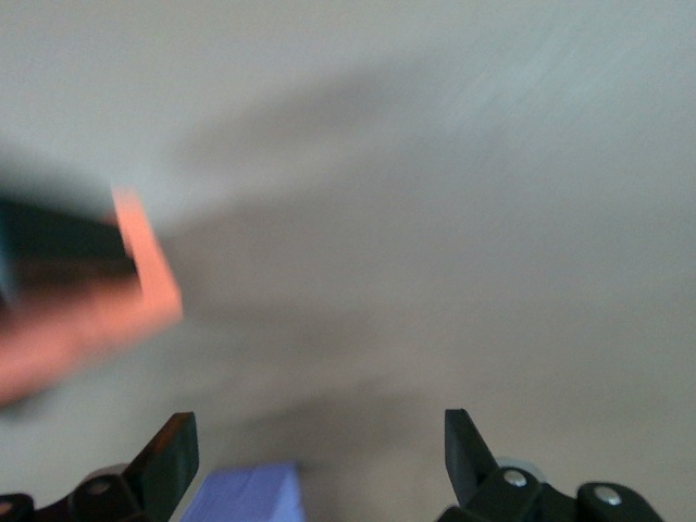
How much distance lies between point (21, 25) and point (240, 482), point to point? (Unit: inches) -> ~12.3 in
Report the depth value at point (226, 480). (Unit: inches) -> ~10.9 in
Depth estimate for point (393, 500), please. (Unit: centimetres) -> ~28.5 cm
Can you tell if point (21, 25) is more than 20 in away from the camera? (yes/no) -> no
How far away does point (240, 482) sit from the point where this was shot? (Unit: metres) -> ~0.271 m
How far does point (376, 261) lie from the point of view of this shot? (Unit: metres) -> ~0.263 m
